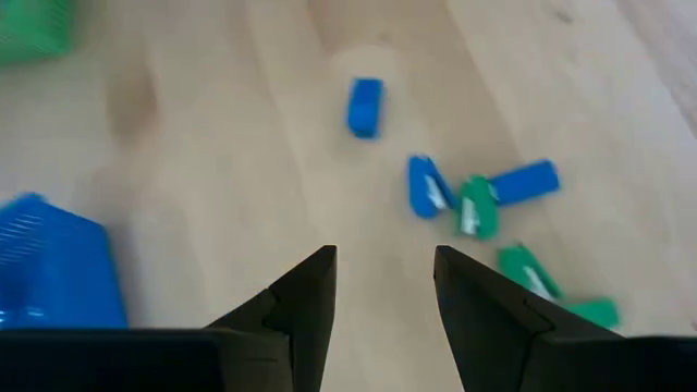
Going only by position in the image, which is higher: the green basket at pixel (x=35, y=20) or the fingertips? the green basket at pixel (x=35, y=20)
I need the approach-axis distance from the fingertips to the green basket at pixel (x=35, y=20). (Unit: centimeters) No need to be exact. ~21 cm
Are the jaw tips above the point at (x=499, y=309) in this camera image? yes
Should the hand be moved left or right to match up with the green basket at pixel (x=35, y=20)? left
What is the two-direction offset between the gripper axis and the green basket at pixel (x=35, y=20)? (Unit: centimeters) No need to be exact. 26 cm left / 9 cm up
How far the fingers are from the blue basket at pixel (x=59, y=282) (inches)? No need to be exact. ~8 in
